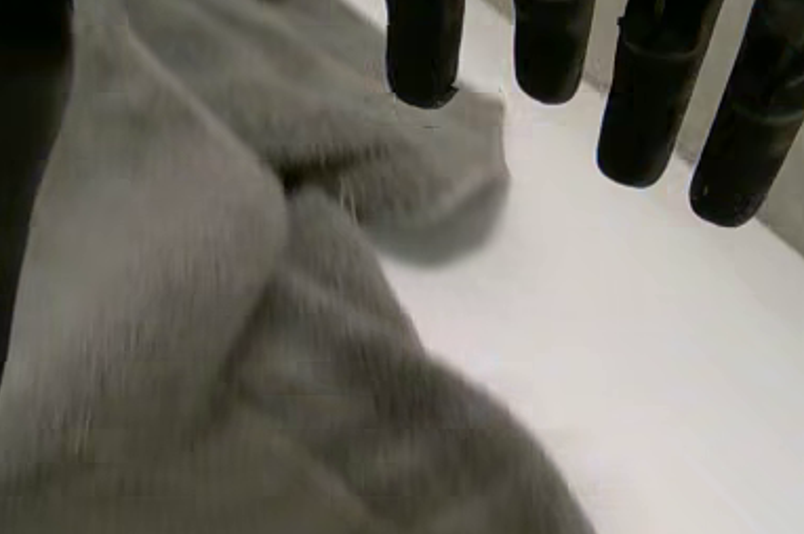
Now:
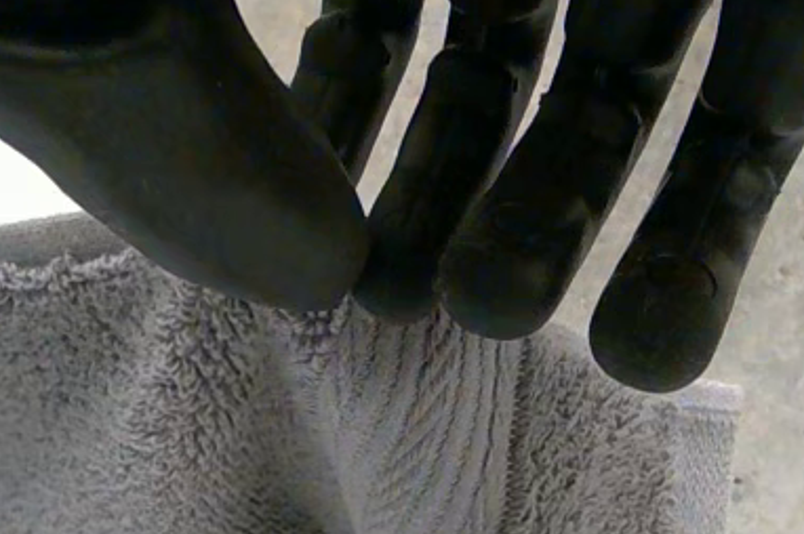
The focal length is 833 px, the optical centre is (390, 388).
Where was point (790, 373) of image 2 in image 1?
out of view
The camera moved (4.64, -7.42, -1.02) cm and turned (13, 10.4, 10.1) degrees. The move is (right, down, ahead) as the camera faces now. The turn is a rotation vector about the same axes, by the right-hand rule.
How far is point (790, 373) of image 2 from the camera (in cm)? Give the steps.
In image 1: out of view, so can't triangulate
Depth ≈ 64.2 cm
